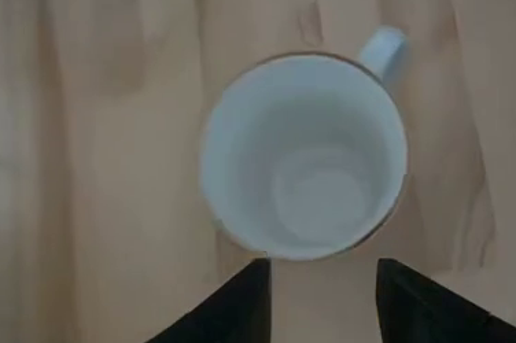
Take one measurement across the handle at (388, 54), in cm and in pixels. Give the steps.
True size ≈ 2.0 cm
Opposite edges: (369, 39), (400, 64)
Size in pixels = √((400 - 369)² + (64 - 39)²) = 40 px
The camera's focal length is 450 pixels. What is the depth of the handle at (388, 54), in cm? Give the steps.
Distance = focal length × true size / size in pixels = 450 × 2.0 / 40 = 22.5 cm
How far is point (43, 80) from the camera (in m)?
0.361
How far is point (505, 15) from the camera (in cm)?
30.8
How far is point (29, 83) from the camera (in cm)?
36.2
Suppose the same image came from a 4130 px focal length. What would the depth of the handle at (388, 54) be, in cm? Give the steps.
Distance = focal length × true size / size in pixels = 4130 × 2.0 / 40 = 206.5 cm
